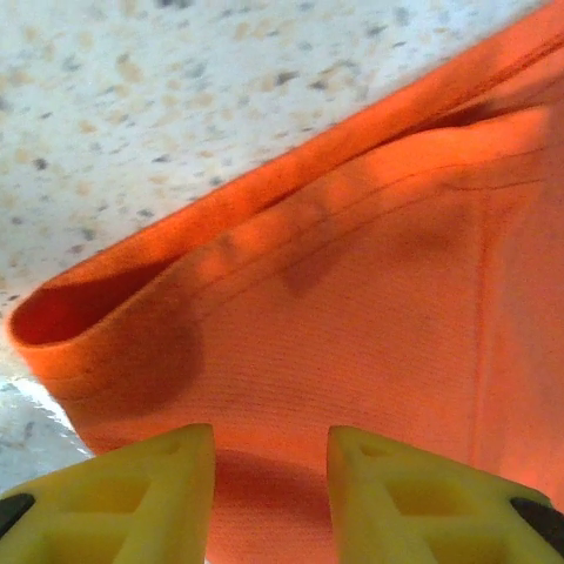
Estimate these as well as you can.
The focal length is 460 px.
**lateral/vertical alignment correction for the hemmed cloth at (x=381, y=294)
Give it in m. Round it. Answer in JSON. Count left and up as positive.**
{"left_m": -0.03, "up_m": 0.01}

